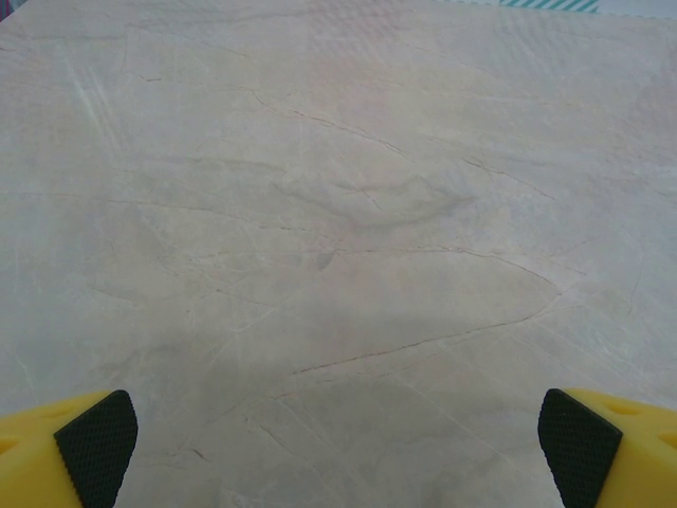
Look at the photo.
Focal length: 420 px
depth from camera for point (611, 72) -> 0.291 m
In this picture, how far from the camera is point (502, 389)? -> 0.151 m
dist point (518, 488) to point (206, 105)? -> 0.245 m
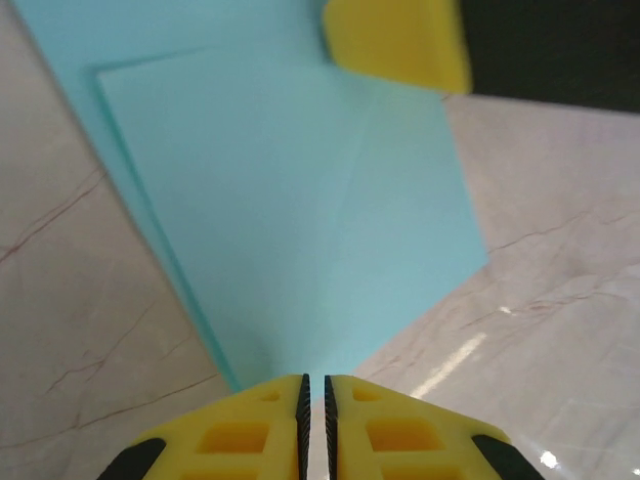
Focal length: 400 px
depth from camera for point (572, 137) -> 0.159 m
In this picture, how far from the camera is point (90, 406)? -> 0.085 m
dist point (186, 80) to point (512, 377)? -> 0.151 m
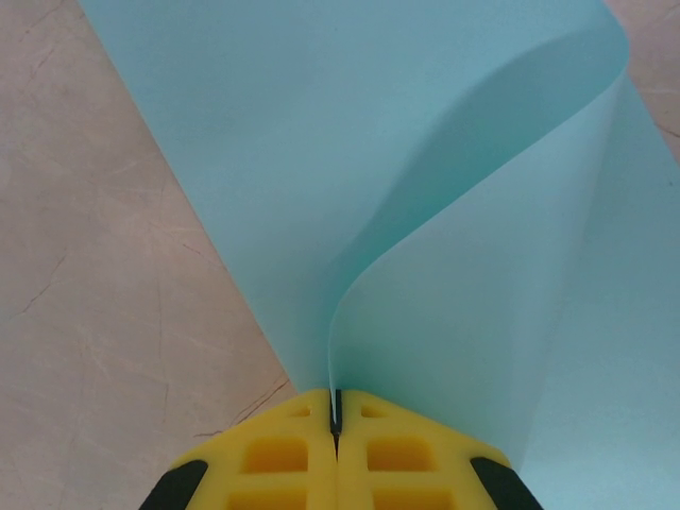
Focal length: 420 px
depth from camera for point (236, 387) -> 0.095 m
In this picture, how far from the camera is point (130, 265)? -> 0.094 m
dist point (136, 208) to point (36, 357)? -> 0.042 m
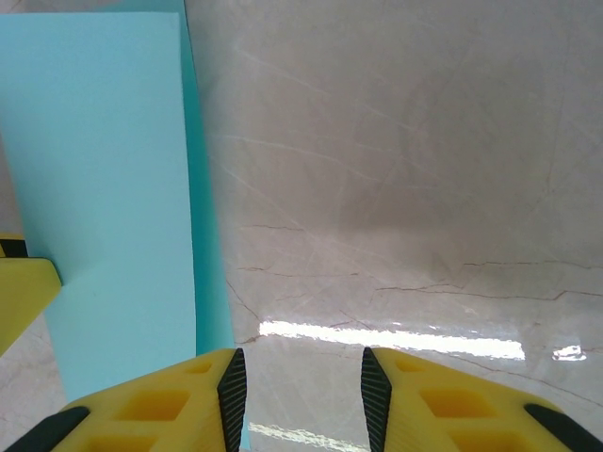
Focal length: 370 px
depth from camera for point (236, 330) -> 0.151 m
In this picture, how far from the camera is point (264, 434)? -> 0.162 m
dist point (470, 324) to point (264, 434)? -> 0.104 m
